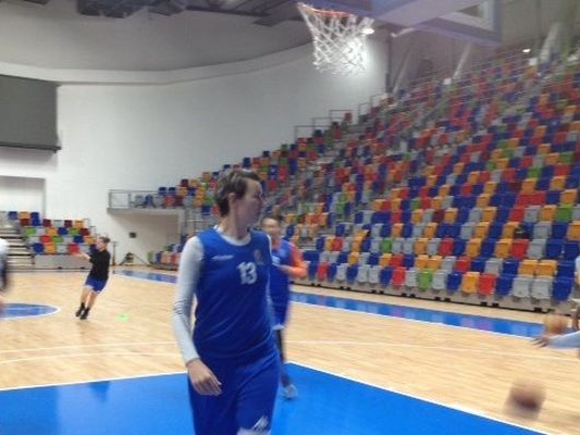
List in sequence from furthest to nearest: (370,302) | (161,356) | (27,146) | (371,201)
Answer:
(27,146) > (371,201) > (370,302) > (161,356)

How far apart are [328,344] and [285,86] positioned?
66.6 feet

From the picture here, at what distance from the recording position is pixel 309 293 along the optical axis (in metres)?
16.0

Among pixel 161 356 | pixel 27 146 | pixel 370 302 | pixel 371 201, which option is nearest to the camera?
pixel 161 356

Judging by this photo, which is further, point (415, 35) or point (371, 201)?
point (415, 35)

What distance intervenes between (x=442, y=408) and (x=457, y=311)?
7186 millimetres

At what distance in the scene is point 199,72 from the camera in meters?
27.0

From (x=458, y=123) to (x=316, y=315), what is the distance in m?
11.3

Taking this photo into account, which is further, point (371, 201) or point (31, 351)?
point (371, 201)

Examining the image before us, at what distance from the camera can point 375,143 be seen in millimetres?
22857

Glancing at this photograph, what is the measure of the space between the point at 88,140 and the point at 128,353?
63.4 ft

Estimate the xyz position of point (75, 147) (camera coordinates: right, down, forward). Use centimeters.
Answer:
(-830, -272, 2549)

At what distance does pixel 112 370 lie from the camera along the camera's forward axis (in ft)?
22.9

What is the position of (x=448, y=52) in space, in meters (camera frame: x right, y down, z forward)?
(6.64, -6.89, 27.25)

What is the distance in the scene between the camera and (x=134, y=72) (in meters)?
26.2

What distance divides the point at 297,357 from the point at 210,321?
17.5 feet

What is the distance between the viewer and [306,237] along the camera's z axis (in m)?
19.3

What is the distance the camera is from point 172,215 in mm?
26854

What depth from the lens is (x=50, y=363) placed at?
732 cm

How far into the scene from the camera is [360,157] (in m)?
22.5

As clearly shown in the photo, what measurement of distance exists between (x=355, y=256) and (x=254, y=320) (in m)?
13.8

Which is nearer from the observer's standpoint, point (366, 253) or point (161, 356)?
point (161, 356)

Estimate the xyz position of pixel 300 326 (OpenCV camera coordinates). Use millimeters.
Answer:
(173, 1731, 10358)
